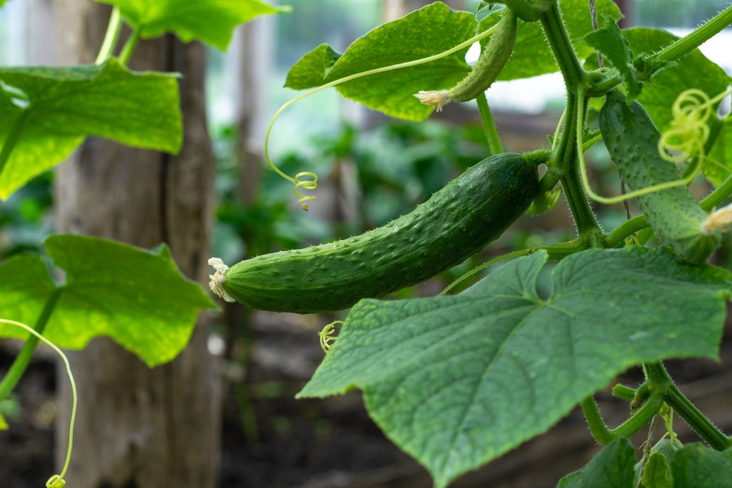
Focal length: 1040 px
(1) Please, the length of the cucumber seen at [391, 245]?
A) 4.4 cm B) 6.2 cm C) 8.7 cm D) 12.3 cm
Solution: D
(2) Estimate depth: the green leaf seen at [616, 54].
A) 164.0 cm B) 16.8 cm C) 76.7 cm D) 35.9 cm
Solution: D
(3) How broad is the cucumber seen at [391, 245]?
Solution: 2.5 cm
